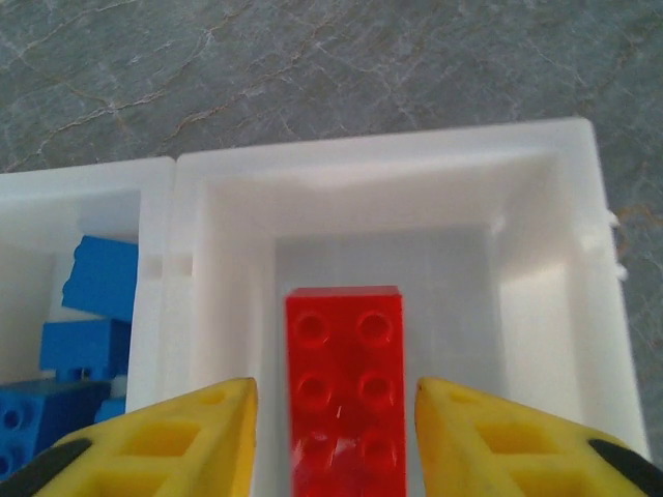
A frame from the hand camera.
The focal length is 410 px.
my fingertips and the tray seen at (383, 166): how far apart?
63 millimetres
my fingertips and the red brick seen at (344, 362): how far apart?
10 millimetres
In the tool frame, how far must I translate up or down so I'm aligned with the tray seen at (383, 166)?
up 42 millimetres
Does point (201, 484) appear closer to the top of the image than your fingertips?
no
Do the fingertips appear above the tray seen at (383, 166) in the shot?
no
